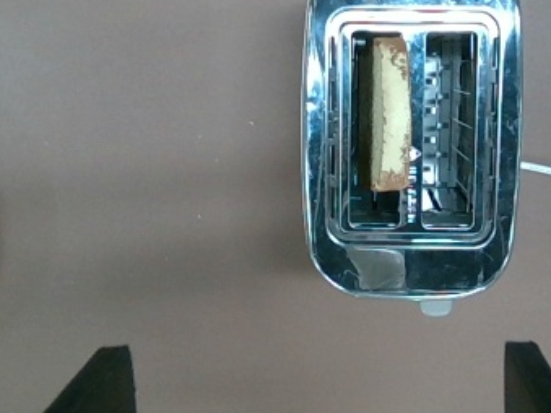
Looking down the gripper's axis, the fingertips are behind the toaster at pixel (x=413, y=150) by 0.270 meters.
I need to move sideways to line up with the bread at pixel (x=390, y=109), and the move is 0.032 meters right.
The distance from the camera to the bread at pixel (x=390, y=109) is 0.405 meters.
Depth aside, aligning with the toaster at pixel (x=413, y=150) needs a move of 0.049 meters right and 0.012 meters up.
